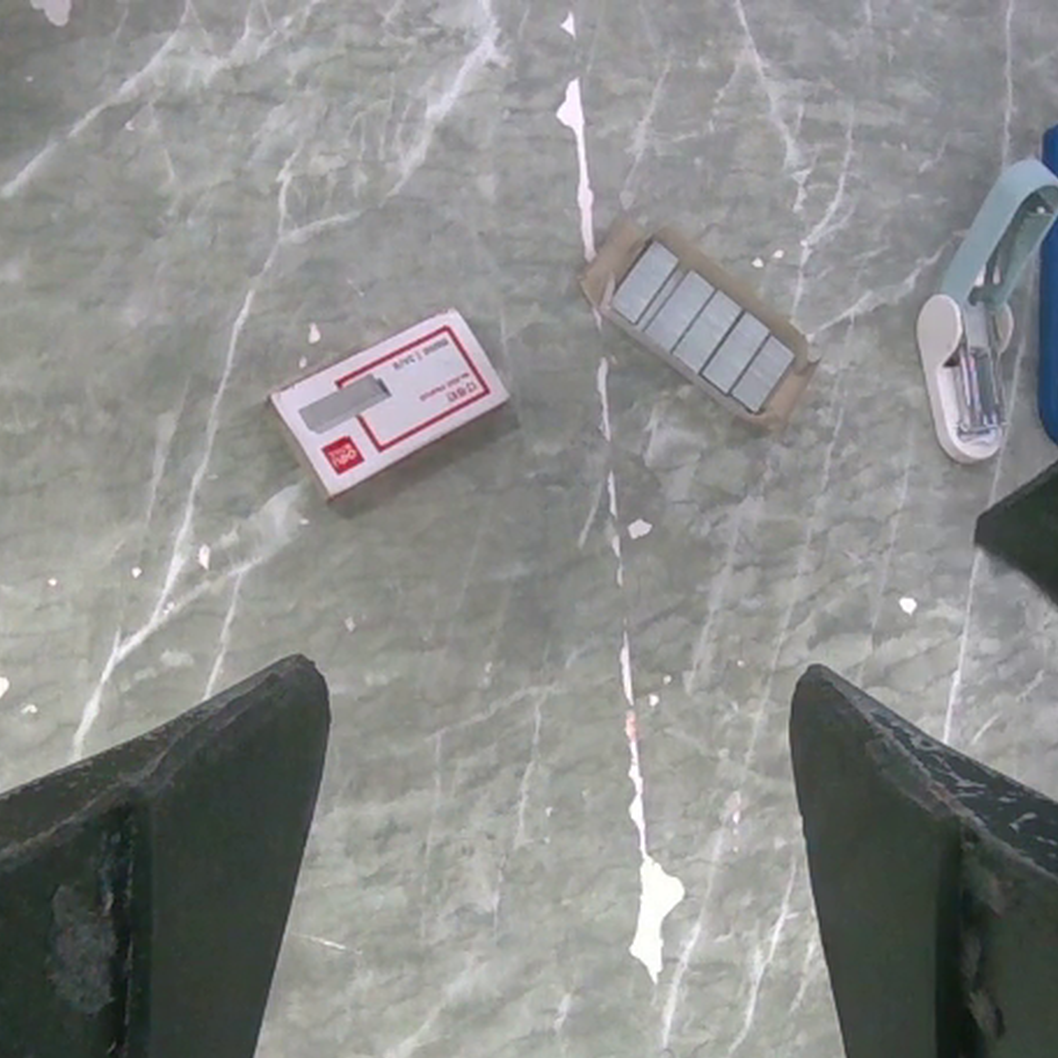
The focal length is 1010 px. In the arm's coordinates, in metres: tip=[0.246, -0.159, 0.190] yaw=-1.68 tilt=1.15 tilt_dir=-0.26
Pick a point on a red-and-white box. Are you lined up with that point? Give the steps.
Red-and-white box: at (404, 393)
Spot straight below the gripper: (387, 743)
Error right in the image ≈ -0.004 m
Error up in the image ≈ 0.110 m
Image right, in the arm's axes = (cos(yaw), sin(yaw)) = (cos(-1.68), sin(-1.68)) = (-0.109, -0.994)
Image up, in the arm's axes = (-sin(yaw), cos(yaw)) = (0.994, -0.109)
Move = error right · image right + error up · image up = -0.004 · (-0.109, -0.994) + 0.110 · (0.994, -0.109) = (0.110, -0.008) m
Goal = tip + move = (0.246, -0.159) + (0.110, -0.008) = (0.356, -0.167) m
Distance to move = √(0.110² + (-0.008)²) = 0.110 m
Lined up (within 0.02 m)? 0.110 ≥ 0.02, so no
